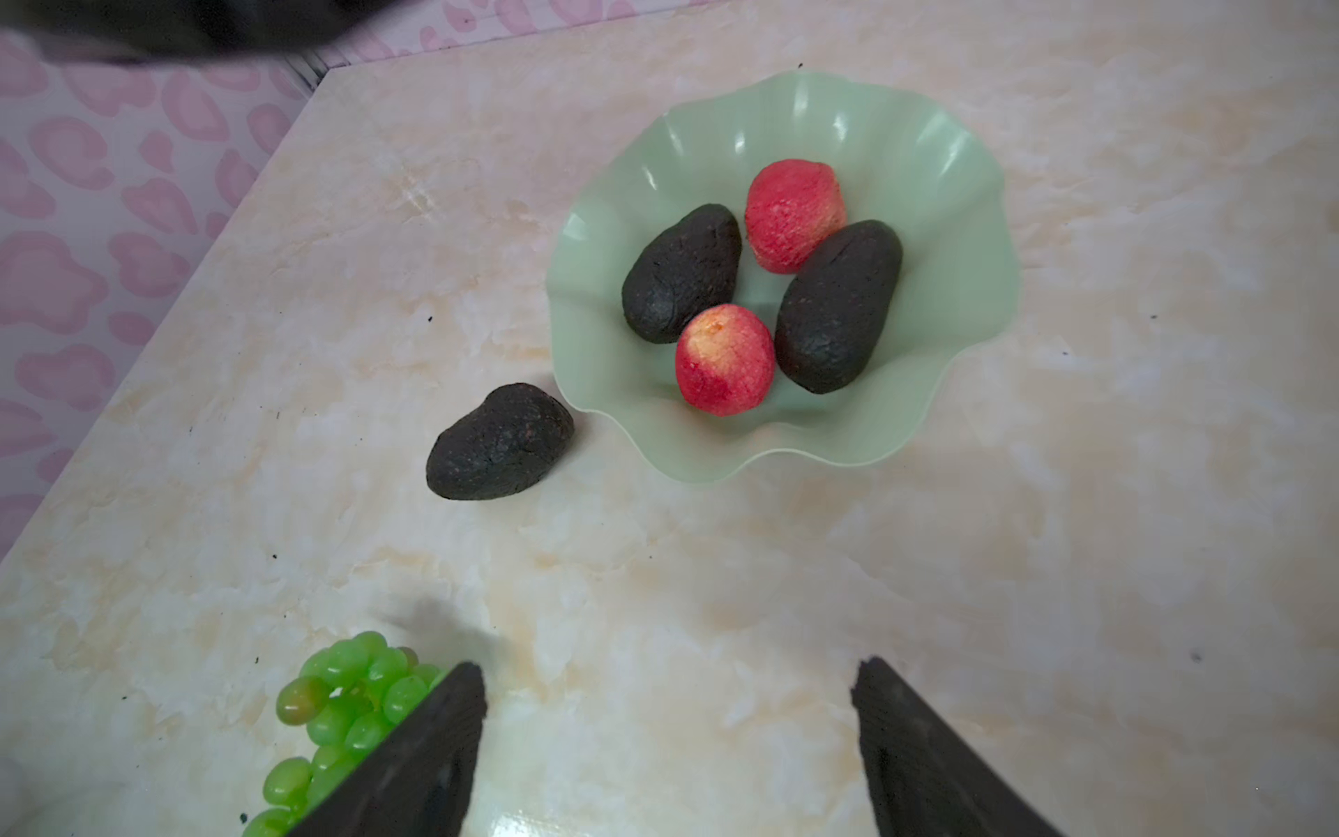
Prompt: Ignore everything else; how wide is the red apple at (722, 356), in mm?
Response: About 49 mm

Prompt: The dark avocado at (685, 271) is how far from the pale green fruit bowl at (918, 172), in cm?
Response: About 12.7 cm

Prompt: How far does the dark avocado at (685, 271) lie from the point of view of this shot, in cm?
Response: About 25.2 cm

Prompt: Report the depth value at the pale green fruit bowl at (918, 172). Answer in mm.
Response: About 240 mm

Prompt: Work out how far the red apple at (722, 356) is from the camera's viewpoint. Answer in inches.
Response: About 8.9 in

